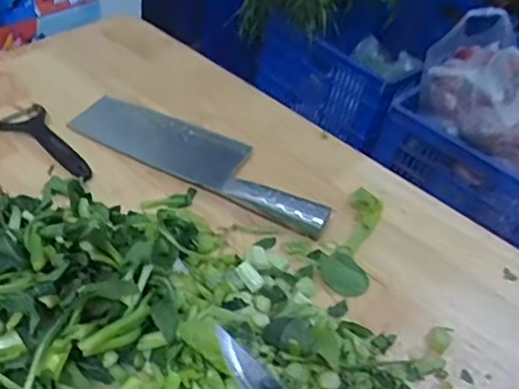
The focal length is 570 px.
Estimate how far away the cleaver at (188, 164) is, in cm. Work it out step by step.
Edge pixels: (84, 109), (329, 218)
Physical span ≈ 29.8 cm
Span in the image = √((329 - 84)² + (218 - 109)²) = 268 px
Distance from the camera = focal length × physical span / span in the image = 570 × 29.8 / 268 = 63.4 cm
